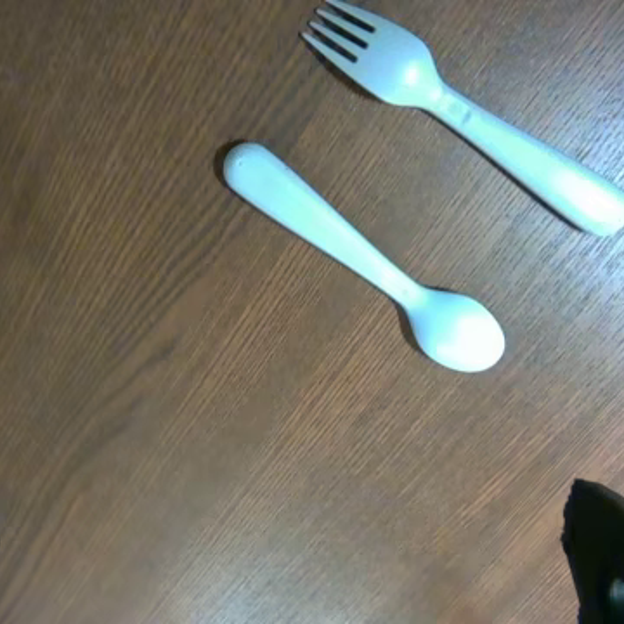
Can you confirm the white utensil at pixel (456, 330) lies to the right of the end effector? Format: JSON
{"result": true}
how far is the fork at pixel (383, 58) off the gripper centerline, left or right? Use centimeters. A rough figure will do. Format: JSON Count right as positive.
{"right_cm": 4}
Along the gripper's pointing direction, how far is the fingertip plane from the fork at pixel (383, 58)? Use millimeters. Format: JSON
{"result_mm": 167}
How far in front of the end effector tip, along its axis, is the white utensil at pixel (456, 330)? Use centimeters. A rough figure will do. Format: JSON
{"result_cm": 16}
